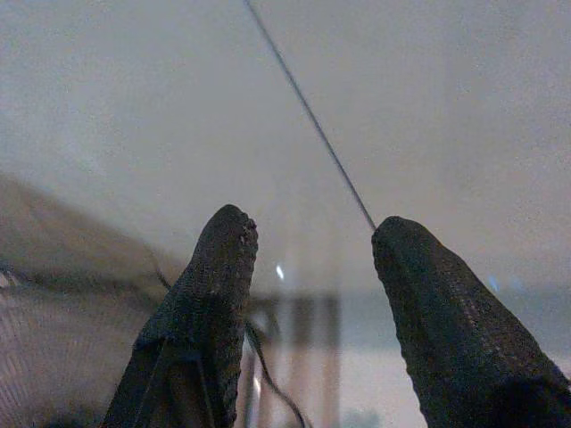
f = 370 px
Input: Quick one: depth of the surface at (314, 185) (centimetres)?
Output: Approx. 31.4 centimetres.
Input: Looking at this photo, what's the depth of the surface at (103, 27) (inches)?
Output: Approx. 7.1 inches.
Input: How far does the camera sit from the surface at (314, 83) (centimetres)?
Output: Approx. 20.3 centimetres.
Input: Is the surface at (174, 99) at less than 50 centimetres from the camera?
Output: Yes.
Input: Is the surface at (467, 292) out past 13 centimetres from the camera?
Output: No.
